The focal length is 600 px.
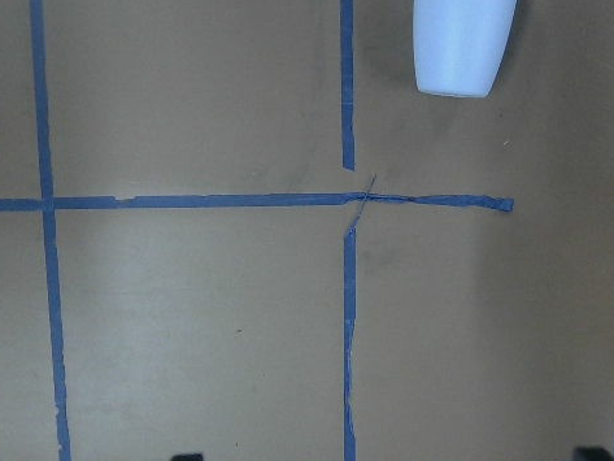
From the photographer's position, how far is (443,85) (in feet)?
1.406

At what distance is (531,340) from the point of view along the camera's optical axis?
0.502m

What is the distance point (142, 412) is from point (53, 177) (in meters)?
0.208

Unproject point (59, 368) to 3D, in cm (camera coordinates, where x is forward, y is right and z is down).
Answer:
(51.4, -20.8, 11.6)

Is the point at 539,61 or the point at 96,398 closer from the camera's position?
the point at 539,61

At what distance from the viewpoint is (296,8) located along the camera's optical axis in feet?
1.573

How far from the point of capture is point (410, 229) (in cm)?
49.5

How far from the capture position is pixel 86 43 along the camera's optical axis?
0.487m

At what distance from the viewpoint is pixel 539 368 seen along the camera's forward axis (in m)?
0.504

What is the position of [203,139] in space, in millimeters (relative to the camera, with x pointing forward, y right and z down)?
(492, -83, -73)

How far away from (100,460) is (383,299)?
28.0cm

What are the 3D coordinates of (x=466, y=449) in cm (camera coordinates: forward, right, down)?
(51.3, 13.9, 19.1)

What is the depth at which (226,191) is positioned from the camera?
1.626ft

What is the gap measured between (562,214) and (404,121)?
0.502 ft

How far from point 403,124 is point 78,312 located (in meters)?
0.309

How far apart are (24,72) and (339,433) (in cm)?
39.1

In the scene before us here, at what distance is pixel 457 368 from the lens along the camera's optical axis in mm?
506

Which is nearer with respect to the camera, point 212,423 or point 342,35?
point 342,35

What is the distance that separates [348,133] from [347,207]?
0.060 metres

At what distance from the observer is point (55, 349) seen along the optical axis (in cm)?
51.3
